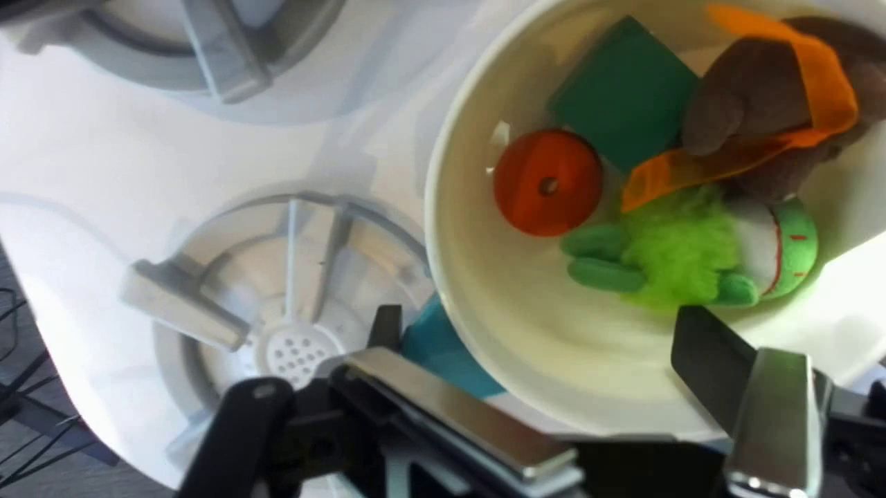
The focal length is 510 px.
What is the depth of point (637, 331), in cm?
17.9
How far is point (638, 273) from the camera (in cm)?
16.0
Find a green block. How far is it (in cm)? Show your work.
Location: (626, 93)
Edges: (582, 60), (676, 136)
Span in the image = sqrt((676 - 582)**2 + (136 - 60)**2) = 121 px
Physical span ~ 3.6 cm
Distance = focal length * physical span / span in the image = 510 * 3.6 / 121 = 15.2 cm
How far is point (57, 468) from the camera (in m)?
1.32
